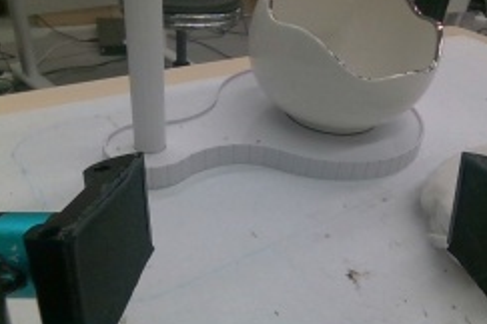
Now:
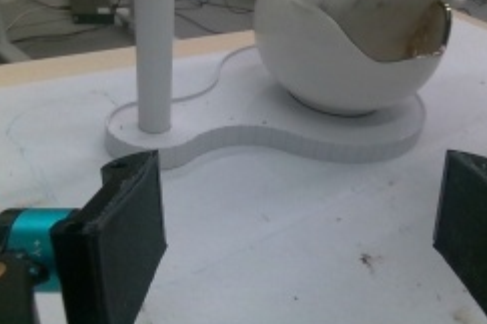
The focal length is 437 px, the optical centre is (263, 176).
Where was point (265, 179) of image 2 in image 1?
[256, 196]
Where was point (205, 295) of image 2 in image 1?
[186, 308]
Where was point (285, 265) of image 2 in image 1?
[269, 280]
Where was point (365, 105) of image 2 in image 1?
[358, 122]
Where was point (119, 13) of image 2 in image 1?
hidden
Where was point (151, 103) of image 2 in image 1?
[144, 120]
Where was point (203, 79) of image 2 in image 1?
[202, 101]
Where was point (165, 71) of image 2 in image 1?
[157, 93]
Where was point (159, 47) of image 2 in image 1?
[149, 70]
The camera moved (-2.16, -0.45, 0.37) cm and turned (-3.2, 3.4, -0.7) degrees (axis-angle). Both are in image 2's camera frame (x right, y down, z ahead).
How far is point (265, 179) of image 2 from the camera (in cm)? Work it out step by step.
Match in image 1: (256, 196)
Lens distortion: small
Corrected for the turn = (256, 196) rotated by (3.2, -3.4, 0.7) degrees = (230, 171)
Disparity in x = 230 - 265 = -35 px
Pixels from centre = 230 - 263 = -33 px
Depth = (focal length · move right - pixels from centre · move ahead) / disparity = (437 · (-2.16) - (-33) · 0.37) / (-35) = (-943.92 - (-12.21)) / (-35) = -931.71 / (-35) = 26.6 cm
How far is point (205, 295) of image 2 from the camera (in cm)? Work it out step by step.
Match in image 1: (186, 308)
Lens distortion: small
Corrected for the turn = (186, 308) rotated by (3.2, -3.4, 0.7) degrees = (159, 282)
Disparity in x = 159 - 205 = -46 px
Pixels from centre = 159 - 263 = -104 px
Depth = (focal length · move right - pixels from centre · move ahead) / disparity = (437 · (-2.16) - (-104) · 0.37) / (-46) = (-943.92 - (-38.48)) / (-46) = -905.44 / (-46) = 19.7 cm
